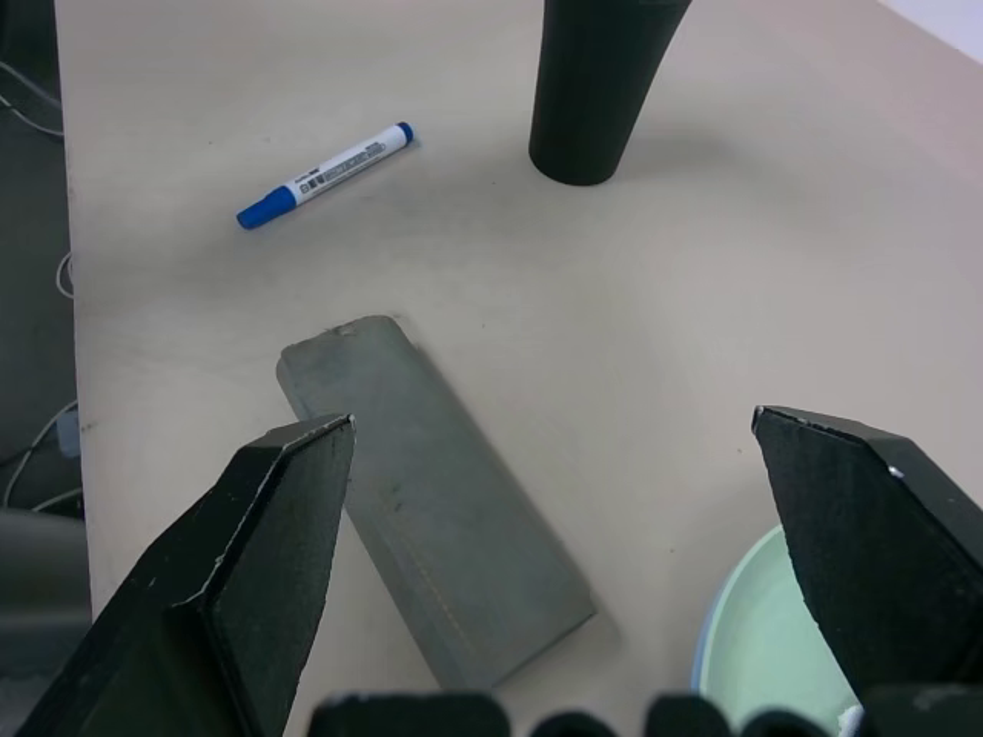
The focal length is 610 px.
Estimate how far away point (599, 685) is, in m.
0.214
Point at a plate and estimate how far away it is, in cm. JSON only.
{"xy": [770, 660], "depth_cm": 21.1}
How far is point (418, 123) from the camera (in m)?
0.403
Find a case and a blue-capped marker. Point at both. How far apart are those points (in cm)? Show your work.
Case: at (430, 521), depth: about 22.2 cm
Blue-capped marker: at (324, 174), depth: about 35.4 cm
Difference in the image plane: about 18.5 cm
Depth difference = 35.4 - 22.2 = 13.2 cm
Distance = sqrt(difference in the image plane^2 + depth difference^2) = sqrt(18.5^2 + 13.2^2) = 22.7 cm
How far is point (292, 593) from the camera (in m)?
0.076
